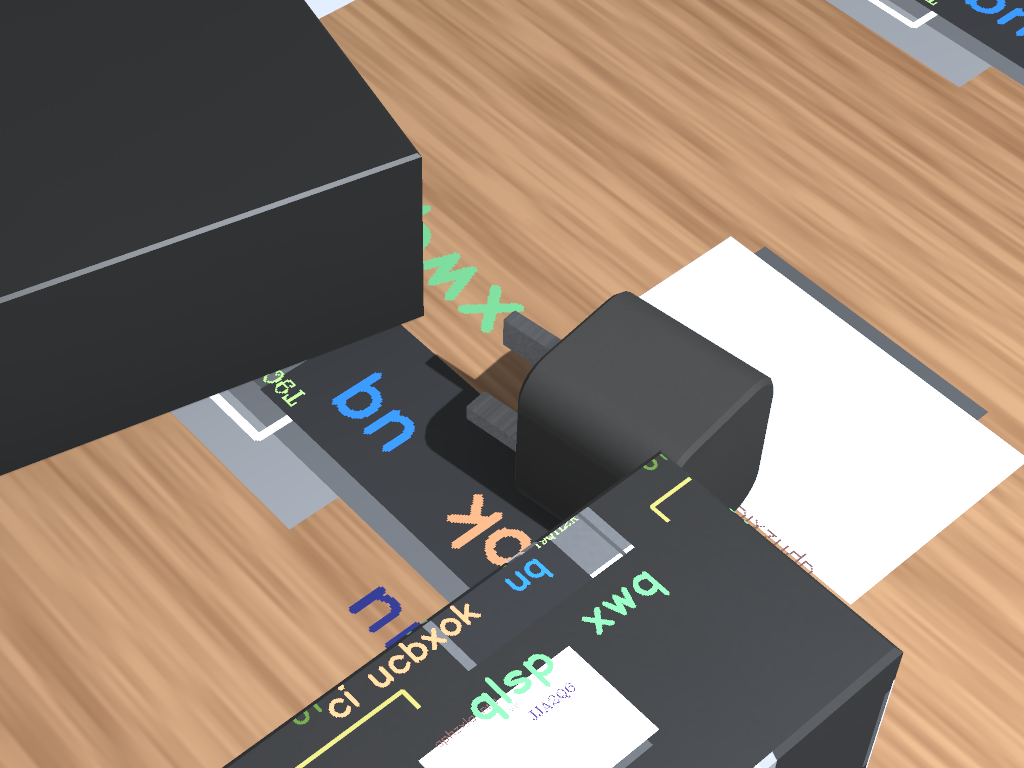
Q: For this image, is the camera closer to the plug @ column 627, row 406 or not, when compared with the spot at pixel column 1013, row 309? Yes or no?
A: Yes
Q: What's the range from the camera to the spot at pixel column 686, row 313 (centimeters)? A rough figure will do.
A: 48 cm
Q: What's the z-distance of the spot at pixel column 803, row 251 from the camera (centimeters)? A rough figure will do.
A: 50 cm
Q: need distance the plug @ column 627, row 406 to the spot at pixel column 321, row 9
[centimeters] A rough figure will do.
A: 20 cm
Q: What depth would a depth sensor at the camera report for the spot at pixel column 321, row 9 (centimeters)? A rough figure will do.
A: 56 cm
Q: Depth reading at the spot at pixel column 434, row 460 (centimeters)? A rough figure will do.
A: 45 cm
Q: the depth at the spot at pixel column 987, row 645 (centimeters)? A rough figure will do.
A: 42 cm
